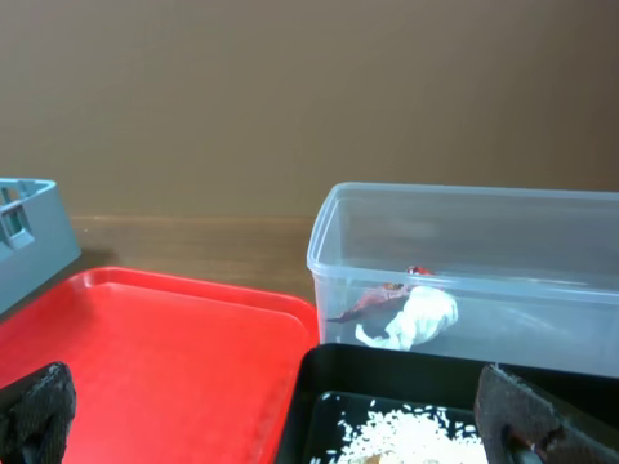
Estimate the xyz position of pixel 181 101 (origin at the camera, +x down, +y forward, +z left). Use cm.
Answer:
(-18.4, 57.4, 18.1)

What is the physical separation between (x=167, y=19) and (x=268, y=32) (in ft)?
0.441

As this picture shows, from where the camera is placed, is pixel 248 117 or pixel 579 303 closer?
pixel 579 303

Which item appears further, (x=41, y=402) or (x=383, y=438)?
(x=383, y=438)

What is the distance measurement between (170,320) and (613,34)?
0.591m

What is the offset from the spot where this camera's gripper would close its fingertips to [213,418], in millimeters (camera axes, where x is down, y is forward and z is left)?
(104, 211, 63)

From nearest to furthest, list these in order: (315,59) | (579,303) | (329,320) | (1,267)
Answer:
(579,303)
(329,320)
(1,267)
(315,59)

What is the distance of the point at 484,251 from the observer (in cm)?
45.7

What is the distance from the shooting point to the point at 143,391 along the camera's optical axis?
327 mm

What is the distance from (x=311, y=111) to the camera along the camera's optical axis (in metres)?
0.571

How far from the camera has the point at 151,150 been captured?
609mm

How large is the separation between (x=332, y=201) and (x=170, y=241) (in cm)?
26.6

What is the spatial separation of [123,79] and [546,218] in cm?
54.8

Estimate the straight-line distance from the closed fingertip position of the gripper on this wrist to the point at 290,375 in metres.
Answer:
0.265

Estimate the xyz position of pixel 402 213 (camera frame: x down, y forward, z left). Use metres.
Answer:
(-0.020, 0.446, -0.096)

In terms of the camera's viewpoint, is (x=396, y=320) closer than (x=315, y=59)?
Yes

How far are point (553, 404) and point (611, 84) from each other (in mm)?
597

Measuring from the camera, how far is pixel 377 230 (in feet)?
1.512

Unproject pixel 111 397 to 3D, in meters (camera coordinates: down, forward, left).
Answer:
(0.132, 0.319, 0.157)

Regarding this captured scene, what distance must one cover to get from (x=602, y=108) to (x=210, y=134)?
1.665 feet

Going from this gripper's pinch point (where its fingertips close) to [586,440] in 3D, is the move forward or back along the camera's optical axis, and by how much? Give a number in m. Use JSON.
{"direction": "back", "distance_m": 0.028}

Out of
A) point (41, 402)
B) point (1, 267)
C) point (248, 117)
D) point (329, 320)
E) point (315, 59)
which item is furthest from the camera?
point (248, 117)

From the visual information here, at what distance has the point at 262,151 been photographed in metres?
0.601

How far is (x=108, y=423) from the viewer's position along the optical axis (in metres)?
0.299

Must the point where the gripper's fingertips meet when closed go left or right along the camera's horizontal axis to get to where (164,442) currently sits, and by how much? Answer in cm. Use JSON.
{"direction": "left", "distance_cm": 9.4}

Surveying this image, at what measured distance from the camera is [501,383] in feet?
0.292

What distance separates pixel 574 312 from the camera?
0.910 feet
